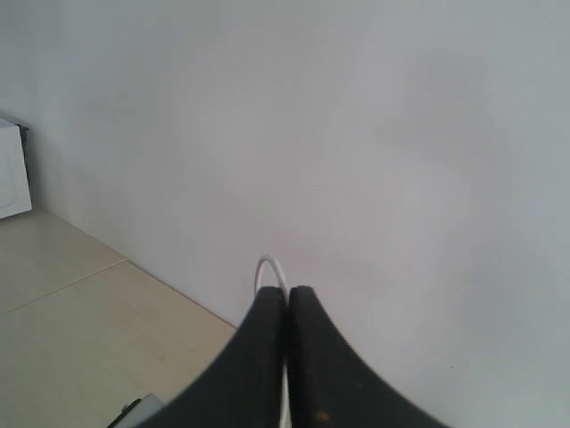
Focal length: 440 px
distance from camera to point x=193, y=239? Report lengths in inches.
35.5 inches

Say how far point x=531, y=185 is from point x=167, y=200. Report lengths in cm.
67.3 centimetres

